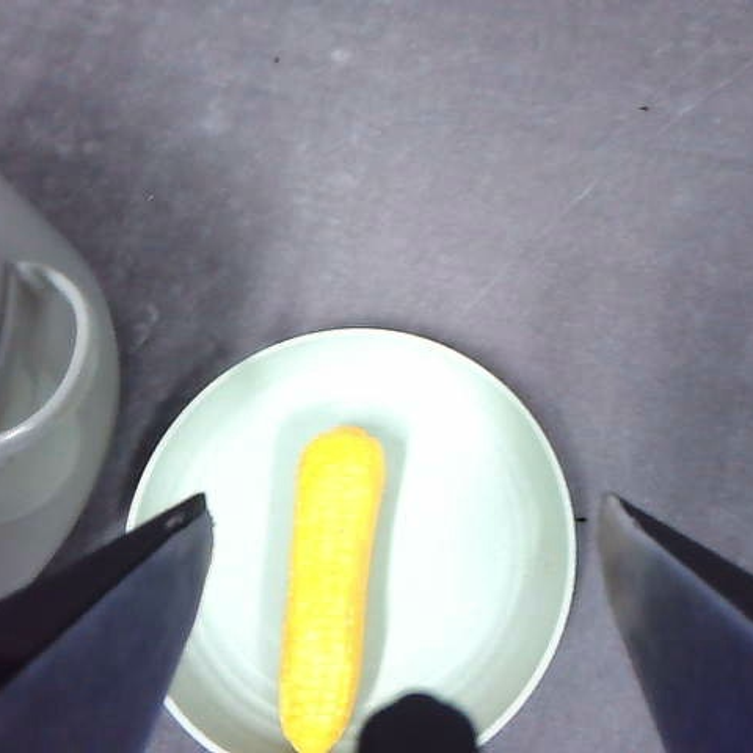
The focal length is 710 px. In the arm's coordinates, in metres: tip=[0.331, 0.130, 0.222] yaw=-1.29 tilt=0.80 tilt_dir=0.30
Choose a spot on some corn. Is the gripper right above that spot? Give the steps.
Corn: at (339, 485)
Where the gripper would land: (411, 618)
Error right in the picture ≈ -0.031 m
Error up in the picture ≈ 0.052 m
Picture right, in the arm's axes = (cos(yaw), sin(yaw)) = (cos(-1.29), sin(-1.29)) = (0.277, -0.961)
Picture up, in the arm's axes = (-sin(yaw), cos(yaw)) = (0.961, 0.277)
Move = error right × picture right + error up × picture up = -0.031 × (0.277, -0.961) + 0.052 × (0.961, 0.277) = (0.041, 0.044) m
New position = tip + move = (0.331, 0.130) + (0.041, 0.044) = (0.372, 0.174) m
Distance to move = √(0.041² + 0.044²) = 0.060 m
Lined up (within 0.02 m)? 0.060 ≥ 0.02, so no
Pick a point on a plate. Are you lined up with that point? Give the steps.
Plate: at (472, 576)
Where the gripper would land: (411, 618)
Error right in the picture ≈ 0.028 m
Error up in the picture ≈ 0.019 m
Picture right, in the arm's axes = (cos(yaw), sin(yaw)) = (cos(-1.29), sin(-1.29)) = (0.277, -0.961)
Picture up, in the arm's axes = (-sin(yaw), cos(yaw)) = (0.961, 0.277)
Move = error right × picture right + error up × picture up = 0.028 × (0.277, -0.961) + 0.019 × (0.961, 0.277) = (0.026, -0.022) m
New position = tip + move = (0.331, 0.130) + (0.026, -0.022) = (0.357, 0.108) m
Distance to move = √(0.026² + (-0.022)²) = 0.034 m
Lined up (within 0.02 m)? 0.034 ≥ 0.02, so no
